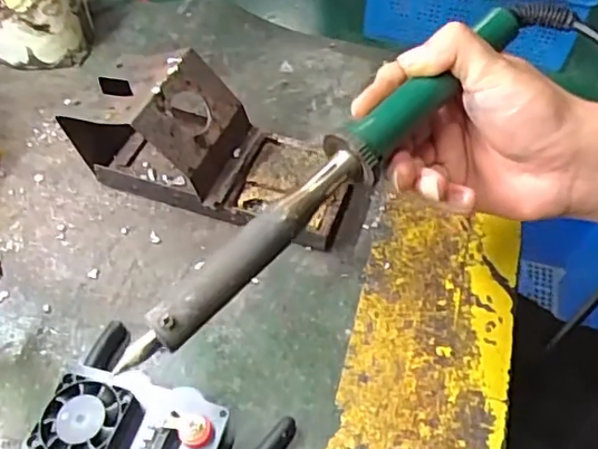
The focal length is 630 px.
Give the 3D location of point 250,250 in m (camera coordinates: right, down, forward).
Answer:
(-0.021, 0.012, 0.279)

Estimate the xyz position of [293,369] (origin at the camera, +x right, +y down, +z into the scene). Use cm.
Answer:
(-0.3, 8.0, 35.2)

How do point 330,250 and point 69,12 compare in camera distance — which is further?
point 69,12

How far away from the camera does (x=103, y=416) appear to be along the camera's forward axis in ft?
1.00

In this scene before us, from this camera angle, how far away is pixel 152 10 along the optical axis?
544mm

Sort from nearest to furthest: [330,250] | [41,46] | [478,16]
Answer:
[330,250] < [41,46] < [478,16]

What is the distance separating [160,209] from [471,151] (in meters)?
0.20

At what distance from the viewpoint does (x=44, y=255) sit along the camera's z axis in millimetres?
392

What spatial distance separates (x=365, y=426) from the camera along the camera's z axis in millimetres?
334

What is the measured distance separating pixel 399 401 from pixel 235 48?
31.5cm

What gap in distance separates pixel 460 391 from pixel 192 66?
243 millimetres

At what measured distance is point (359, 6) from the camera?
5.790 ft

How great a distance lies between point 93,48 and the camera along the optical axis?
1.687 ft

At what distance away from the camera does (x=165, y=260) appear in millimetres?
393

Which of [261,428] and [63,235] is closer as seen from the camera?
[261,428]

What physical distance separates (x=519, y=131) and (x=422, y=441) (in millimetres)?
165

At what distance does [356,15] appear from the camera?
69.84 inches

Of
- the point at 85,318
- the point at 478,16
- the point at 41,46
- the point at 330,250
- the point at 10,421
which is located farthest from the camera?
the point at 478,16

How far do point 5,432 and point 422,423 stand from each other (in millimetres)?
216

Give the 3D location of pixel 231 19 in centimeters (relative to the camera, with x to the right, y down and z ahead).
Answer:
(-5.6, -16.9, 52.4)

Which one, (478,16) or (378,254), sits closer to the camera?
(378,254)

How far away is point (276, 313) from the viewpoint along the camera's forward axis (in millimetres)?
373

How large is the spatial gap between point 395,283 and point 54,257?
211 mm
